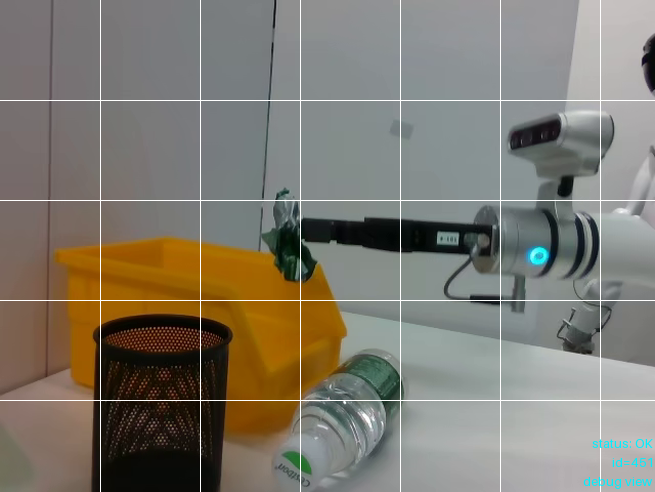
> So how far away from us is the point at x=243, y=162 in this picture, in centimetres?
85.3 cm
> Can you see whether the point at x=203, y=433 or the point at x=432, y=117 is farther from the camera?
the point at x=432, y=117
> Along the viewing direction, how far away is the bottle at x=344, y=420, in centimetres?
41.6 cm
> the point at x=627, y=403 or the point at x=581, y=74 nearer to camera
the point at x=627, y=403
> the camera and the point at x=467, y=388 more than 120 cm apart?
no
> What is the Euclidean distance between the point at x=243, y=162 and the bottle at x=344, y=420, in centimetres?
51.0 cm
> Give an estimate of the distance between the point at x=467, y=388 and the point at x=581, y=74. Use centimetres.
209.2 cm
